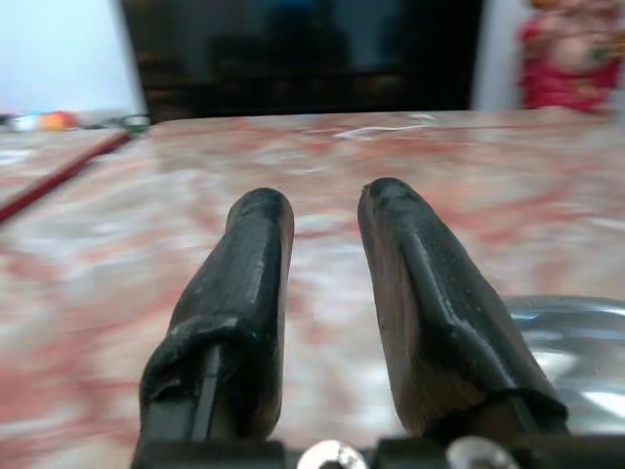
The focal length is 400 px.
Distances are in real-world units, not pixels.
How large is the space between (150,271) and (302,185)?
235 millimetres

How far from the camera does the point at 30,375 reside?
24.6 cm

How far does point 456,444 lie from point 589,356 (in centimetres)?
17.4

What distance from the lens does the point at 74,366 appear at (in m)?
0.250

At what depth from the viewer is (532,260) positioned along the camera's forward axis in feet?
1.068

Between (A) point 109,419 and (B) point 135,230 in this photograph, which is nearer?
(A) point 109,419

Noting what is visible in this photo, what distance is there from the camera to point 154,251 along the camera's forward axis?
378 millimetres

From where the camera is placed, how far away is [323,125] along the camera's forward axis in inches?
33.93

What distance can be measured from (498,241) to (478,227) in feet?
0.099

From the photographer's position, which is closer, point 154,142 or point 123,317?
point 123,317

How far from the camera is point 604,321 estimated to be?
0.660ft

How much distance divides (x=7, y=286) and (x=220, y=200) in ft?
0.746

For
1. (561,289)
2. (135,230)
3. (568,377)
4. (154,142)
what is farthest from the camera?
(154,142)

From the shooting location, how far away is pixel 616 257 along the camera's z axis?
1.053ft

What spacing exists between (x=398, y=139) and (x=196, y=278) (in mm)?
730

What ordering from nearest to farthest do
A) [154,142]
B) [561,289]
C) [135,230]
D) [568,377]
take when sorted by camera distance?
[568,377]
[561,289]
[135,230]
[154,142]

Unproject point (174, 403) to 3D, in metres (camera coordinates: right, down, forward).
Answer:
(-0.025, 0.032, 0.072)

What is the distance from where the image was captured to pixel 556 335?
203 mm

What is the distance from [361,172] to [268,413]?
1.613 ft

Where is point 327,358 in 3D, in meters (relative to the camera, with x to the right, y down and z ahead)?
(0.009, 0.077, 0.235)

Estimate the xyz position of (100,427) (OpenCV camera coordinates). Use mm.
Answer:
(-113, 105, 208)

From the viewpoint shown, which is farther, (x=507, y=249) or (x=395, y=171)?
(x=395, y=171)

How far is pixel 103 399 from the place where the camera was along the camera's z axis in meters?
0.225
